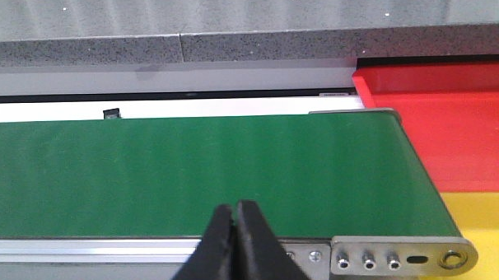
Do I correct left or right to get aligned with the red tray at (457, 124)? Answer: Right, no doubt.
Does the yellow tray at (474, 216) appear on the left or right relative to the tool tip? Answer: Right, judging by the image.
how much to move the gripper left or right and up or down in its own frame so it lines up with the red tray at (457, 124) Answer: Aligning the claw with the red tray at (457, 124) in the gripper's own frame takes 24.5 cm right and 9.0 cm down.
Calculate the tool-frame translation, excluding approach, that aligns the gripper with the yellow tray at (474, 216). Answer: The gripper should go 18.6 cm right and 11.0 cm down.
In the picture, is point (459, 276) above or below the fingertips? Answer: Point (459, 276) appears below the fingertips in the picture.
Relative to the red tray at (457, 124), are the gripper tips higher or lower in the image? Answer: In the image, the gripper tips appear lower than the red tray at (457, 124).
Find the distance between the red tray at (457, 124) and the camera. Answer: About 45.7 cm.
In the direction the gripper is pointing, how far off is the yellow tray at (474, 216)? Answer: The yellow tray at (474, 216): 18.0 cm.
